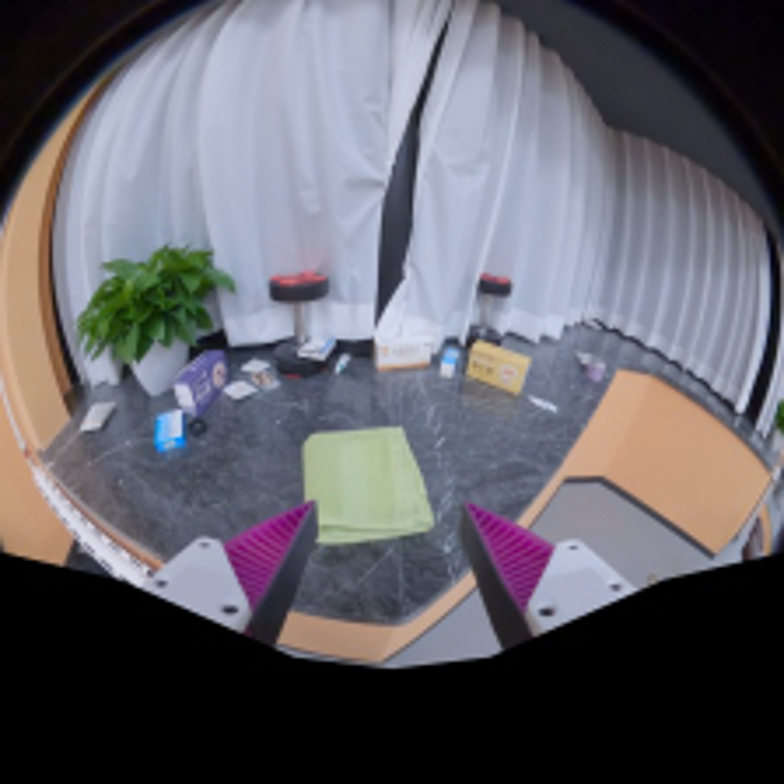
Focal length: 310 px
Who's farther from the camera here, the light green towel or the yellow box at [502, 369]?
the yellow box
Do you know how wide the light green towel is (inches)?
7.7 inches
